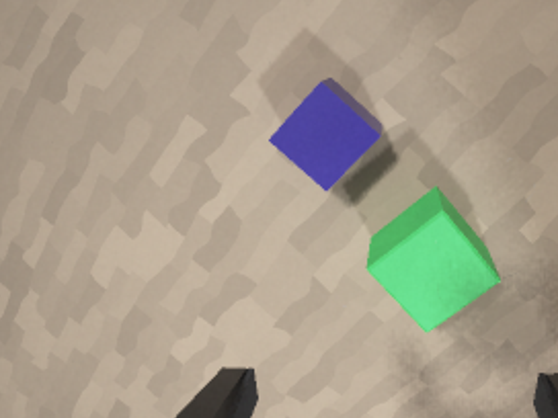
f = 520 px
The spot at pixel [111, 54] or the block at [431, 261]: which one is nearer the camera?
The block at [431, 261]
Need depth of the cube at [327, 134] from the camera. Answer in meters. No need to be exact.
~0.21 meters
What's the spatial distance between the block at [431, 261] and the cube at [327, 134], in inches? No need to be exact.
~3 inches
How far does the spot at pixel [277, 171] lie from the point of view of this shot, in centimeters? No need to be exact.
~26 centimeters
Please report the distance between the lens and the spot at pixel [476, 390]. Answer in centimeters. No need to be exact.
~27 centimeters
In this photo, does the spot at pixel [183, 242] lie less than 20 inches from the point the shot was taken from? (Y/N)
Y
